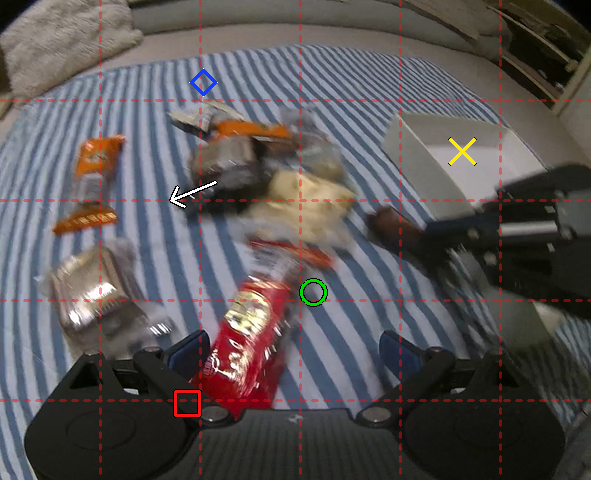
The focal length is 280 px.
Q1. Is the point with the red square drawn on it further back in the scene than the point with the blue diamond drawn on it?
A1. no

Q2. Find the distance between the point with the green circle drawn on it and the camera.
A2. approx. 20.0cm

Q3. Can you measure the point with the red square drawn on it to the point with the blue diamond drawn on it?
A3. approx. 43.0cm

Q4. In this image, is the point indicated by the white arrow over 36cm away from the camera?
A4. no

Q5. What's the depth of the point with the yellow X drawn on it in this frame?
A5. approx. 34.1cm

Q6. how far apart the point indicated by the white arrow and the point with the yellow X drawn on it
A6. approx. 40.5cm

